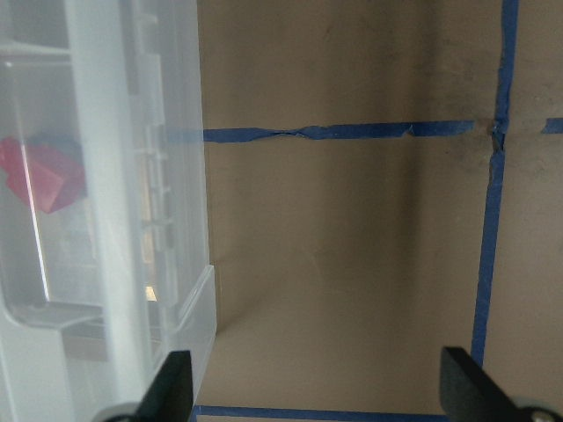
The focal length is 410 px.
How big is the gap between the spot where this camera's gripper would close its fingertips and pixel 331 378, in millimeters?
197

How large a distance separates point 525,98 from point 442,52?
0.064m

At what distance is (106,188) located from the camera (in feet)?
0.652

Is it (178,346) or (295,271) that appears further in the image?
(295,271)

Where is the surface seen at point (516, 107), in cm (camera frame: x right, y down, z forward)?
(15.3, -6.7, 26.9)

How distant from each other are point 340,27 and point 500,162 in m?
0.142

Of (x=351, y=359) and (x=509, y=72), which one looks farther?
(x=351, y=359)

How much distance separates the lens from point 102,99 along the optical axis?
192 millimetres

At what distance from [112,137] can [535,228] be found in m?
0.281

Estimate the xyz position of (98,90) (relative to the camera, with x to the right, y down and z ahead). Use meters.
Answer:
(-0.089, -0.056, 0.191)

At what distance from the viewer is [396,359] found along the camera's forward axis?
32.7 centimetres

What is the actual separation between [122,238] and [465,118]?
0.747 ft

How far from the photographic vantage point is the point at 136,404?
22.3 cm

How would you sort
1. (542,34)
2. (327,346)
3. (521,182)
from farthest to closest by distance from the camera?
(327,346) > (521,182) > (542,34)

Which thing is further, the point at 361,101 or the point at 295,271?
the point at 295,271

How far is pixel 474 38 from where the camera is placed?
0.855 ft

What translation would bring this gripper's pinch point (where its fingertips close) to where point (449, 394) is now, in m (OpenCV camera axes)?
(0.044, 0.003, -0.022)

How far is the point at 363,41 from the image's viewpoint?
0.268m

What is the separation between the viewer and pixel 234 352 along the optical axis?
13.39 inches

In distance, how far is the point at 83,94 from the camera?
0.191 metres

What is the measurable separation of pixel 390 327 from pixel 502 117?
0.174 meters

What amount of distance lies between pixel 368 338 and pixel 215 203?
0.527 ft

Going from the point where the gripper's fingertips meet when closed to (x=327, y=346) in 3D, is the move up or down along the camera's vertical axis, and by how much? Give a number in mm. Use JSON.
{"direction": "down", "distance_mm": 53}

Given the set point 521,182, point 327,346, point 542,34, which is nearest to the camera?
point 542,34

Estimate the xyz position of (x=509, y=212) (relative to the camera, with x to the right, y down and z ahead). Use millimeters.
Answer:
(158, 3, 287)

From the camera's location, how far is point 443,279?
305 millimetres

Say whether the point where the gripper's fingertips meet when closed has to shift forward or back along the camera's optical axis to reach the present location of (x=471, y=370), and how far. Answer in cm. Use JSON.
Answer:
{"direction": "back", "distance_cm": 3.4}
